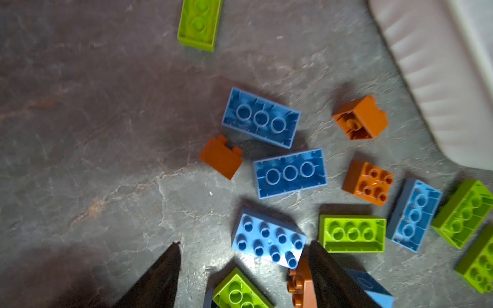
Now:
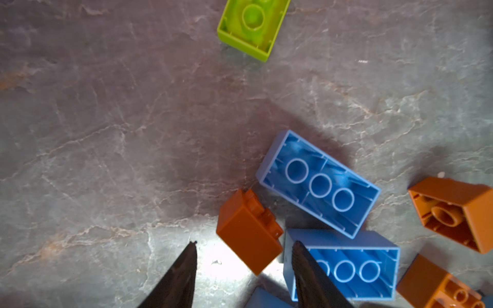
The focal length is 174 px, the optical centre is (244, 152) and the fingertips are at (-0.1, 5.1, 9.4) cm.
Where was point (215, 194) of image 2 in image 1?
[198, 146]
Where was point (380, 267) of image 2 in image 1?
[314, 165]
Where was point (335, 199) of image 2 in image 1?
[273, 125]
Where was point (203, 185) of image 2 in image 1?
[189, 142]
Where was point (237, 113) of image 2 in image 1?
[203, 89]
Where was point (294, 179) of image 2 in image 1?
[243, 118]
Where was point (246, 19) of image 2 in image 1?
[195, 27]
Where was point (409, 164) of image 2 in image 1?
[329, 98]
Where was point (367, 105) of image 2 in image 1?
[289, 65]
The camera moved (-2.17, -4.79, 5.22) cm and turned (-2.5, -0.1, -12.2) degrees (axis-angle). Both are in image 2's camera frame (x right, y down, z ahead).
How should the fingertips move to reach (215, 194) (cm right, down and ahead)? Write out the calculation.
Same point in image 1: (198, 146)
Lens distortion: small
With the camera's turn undone = (198, 146) rotated by (2.5, 0.1, 12.2) degrees = (201, 129)
Parallax in y = 129 - 194 = -65 px
Pixels from centre = 129 - 152 = -23 px
Depth = (focal length * move down - pixels from centre * move ahead) / parallax = (174 * (-4.79) - (-23) * 5.22) / (-65) = (-833.46 - (-120.06)) / (-65) = -713.4 / (-65) = 11.0 cm
Right of the camera: about -1.9 cm
Down from the camera: about 2.4 cm
From the fingertips = (right, down, depth) - fingertips = (-1.9, 2.4, 11.0) - (-0.1, 5.1, 9.4) = (-1.8, -2.7, 1.6) cm
Would closing now pinch that exact spot? no
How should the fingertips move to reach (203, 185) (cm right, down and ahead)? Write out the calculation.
Same point in image 1: (189, 142)
Lens distortion: small
With the camera's turn undone = (189, 142) rotated by (2.5, 0.1, 12.2) degrees = (193, 123)
Parallax in y = 123 - 185 = -62 px
Pixels from centre = 123 - 152 = -29 px
Depth = (focal length * move down - pixels from centre * move ahead) / parallax = (174 * (-4.79) - (-29) * 5.22) / (-62) = (-833.46 - (-151.38)) / (-62) = -682.08 / (-62) = 11.0 cm
Right of the camera: about -2.6 cm
Down from the camera: about 1.9 cm
From the fingertips = (right, down, depth) - fingertips = (-2.6, 1.9, 11.0) - (-0.1, 5.1, 9.4) = (-2.5, -3.2, 1.6) cm
Would closing now pinch that exact spot? no
